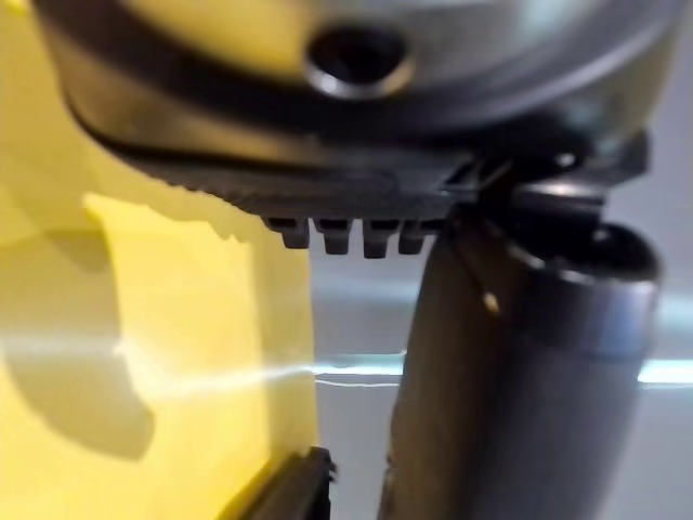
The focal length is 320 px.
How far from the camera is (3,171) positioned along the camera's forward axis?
9.1 centimetres

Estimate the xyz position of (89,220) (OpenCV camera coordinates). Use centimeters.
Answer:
(-10.2, -2.1, 12.1)

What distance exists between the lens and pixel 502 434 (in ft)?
0.17

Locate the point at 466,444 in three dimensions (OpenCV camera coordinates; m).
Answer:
(0.018, 0.029, 0.057)

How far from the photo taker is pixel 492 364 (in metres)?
0.05

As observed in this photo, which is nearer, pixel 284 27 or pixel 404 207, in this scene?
pixel 284 27

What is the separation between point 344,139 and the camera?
0.05 meters

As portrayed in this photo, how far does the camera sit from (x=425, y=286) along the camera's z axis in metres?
0.08

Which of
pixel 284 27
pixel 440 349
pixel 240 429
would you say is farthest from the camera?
pixel 240 429

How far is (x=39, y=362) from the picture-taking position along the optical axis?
0.10m

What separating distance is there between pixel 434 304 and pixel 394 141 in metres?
0.04

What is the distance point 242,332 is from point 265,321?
0.05 metres

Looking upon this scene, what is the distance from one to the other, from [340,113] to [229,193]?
3.4 cm

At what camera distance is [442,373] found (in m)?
0.06

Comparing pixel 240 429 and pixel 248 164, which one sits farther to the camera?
pixel 240 429

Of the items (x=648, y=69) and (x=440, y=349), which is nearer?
(x=648, y=69)

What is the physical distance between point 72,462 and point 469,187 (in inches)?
6.23

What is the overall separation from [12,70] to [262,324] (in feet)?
0.77

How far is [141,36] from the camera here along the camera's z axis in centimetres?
3.9

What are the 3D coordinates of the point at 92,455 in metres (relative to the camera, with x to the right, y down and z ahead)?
(-0.103, 0.068, 0.123)

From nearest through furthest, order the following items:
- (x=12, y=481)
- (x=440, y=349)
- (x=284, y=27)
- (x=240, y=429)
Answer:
(x=284, y=27) < (x=440, y=349) < (x=12, y=481) < (x=240, y=429)

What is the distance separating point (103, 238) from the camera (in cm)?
12.7
